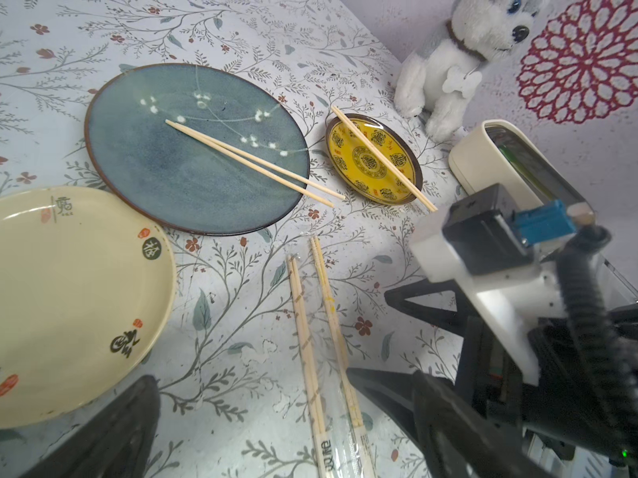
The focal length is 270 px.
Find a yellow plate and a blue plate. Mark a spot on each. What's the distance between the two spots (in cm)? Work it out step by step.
Yellow plate: pixel (52, 267), depth ≈ 18.8 cm
Blue plate: pixel (188, 186), depth ≈ 24.7 cm
Gap in the image plane ≈ 9.6 cm
Depth gap = 24.7 - 18.8 = 5.9 cm
Distance = √(gap in the image plane² + depth gap²) = √(9.6² + 5.9²) = 11.3 cm
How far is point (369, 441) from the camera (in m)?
0.211
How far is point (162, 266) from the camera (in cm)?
20.6
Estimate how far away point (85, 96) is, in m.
0.266
